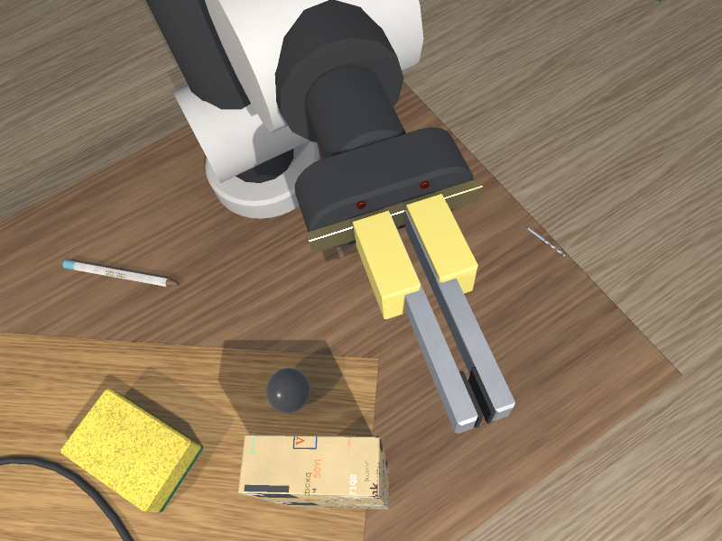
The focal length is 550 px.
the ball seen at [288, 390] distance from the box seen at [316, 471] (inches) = 7
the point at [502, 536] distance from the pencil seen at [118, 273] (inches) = 36
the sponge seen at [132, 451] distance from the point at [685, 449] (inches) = 45
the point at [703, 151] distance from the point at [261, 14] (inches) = 60
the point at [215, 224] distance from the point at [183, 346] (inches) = 6
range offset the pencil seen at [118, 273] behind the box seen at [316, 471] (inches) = 11
